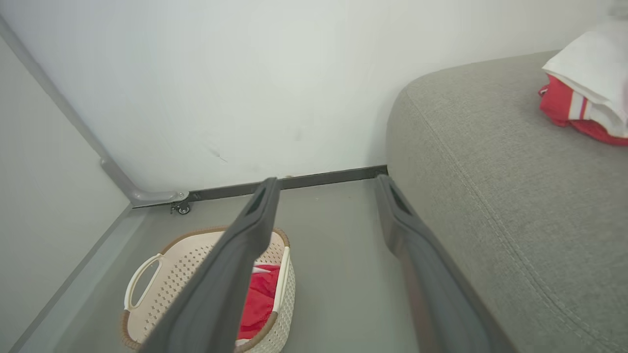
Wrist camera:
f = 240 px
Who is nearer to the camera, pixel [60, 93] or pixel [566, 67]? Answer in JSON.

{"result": "pixel [566, 67]"}

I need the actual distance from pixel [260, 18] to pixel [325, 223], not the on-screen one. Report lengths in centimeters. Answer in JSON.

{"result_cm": 51.1}

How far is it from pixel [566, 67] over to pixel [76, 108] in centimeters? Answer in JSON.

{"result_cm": 99.3}

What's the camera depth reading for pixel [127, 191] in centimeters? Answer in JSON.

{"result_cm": 75.9}

